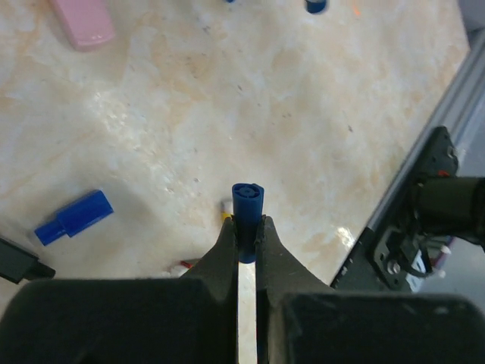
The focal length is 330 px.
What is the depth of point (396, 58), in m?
0.336
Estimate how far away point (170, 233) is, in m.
0.193
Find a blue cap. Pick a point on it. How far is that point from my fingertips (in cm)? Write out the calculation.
Where the fingertips would meet: at (250, 224), depth: about 14.9 cm
Blue cap: at (83, 212), depth: about 15.5 cm
Ahead = object depth - fingertip depth = 15.5 - 14.9 = 0.6 cm
Right of the fingertips: about -8.0 cm
Down from the fingertips: about -0.5 cm
Straight-line distance = sqrt(ahead^2 + right^2 + down^2) = sqrt(0.6^2 + (-8.0)^2 + (-0.5)^2) = 8.0 cm
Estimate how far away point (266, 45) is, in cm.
23.1
